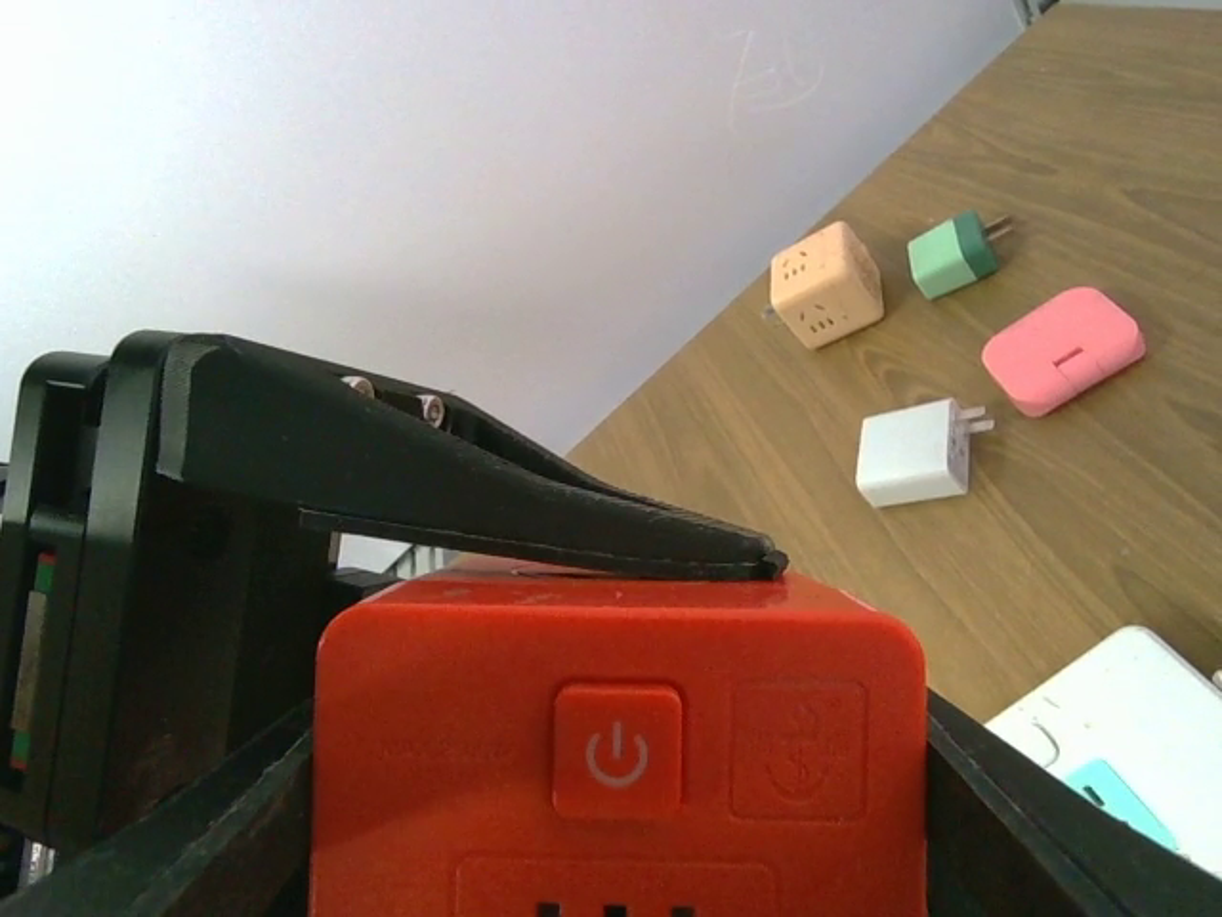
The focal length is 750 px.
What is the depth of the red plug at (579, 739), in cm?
7.4
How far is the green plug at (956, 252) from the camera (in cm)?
48.6
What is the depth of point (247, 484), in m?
0.090
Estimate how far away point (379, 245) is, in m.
0.604
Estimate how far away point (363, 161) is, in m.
0.566
